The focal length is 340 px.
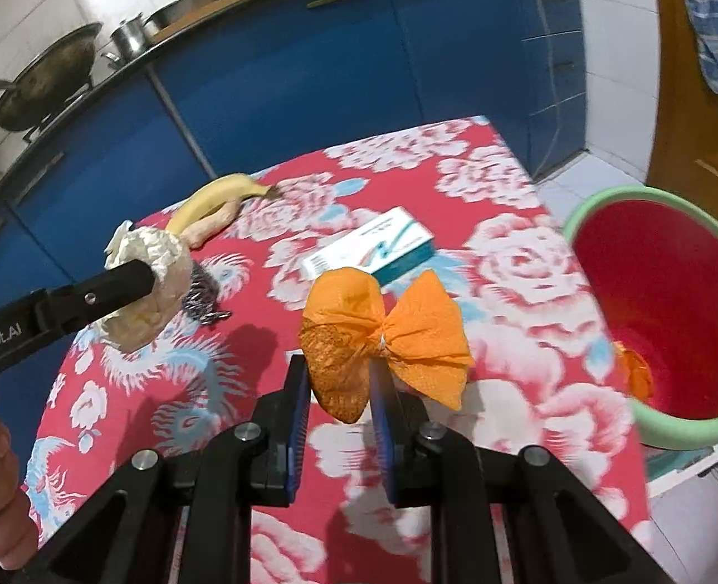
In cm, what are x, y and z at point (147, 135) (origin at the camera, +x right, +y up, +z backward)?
(-36.6, 27.0, -46.7)

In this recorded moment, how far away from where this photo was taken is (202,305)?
10.58 inches

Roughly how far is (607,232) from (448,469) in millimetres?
323

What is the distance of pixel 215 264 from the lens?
0.332m

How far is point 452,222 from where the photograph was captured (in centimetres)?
27.1

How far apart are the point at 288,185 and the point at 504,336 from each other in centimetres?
30.1

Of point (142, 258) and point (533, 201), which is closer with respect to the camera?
point (142, 258)

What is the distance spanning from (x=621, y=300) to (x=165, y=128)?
74.3 centimetres

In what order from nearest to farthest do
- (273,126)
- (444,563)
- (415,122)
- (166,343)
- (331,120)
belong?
(444,563), (166,343), (273,126), (331,120), (415,122)

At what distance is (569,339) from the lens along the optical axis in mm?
178

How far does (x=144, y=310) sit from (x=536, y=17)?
107.2 cm

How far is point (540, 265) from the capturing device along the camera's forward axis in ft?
0.716

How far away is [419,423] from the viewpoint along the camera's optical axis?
0.086 meters

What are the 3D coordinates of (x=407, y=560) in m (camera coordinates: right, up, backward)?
(0.026, -0.134, -0.131)

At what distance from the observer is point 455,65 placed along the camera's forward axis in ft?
2.088

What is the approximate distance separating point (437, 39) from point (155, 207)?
683mm

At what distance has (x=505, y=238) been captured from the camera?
0.798 ft

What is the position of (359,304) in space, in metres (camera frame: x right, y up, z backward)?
(0.000, -0.005, -0.132)

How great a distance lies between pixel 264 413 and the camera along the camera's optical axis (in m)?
0.087

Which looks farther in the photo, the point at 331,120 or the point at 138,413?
the point at 331,120

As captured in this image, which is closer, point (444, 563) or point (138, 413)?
point (444, 563)

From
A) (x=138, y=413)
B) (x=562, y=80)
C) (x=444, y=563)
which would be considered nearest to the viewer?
(x=444, y=563)

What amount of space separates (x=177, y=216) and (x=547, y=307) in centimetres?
39.8
